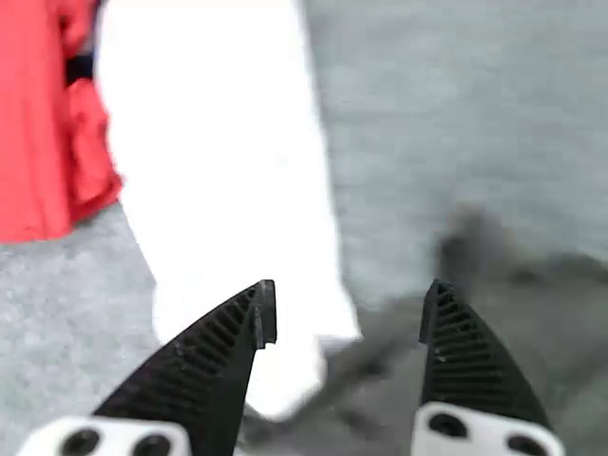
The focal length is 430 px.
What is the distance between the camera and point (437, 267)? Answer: 23.8cm
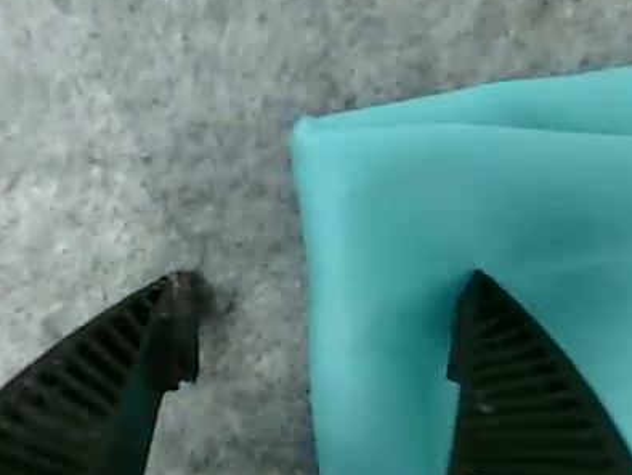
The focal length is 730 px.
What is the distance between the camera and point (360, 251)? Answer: 11.3cm
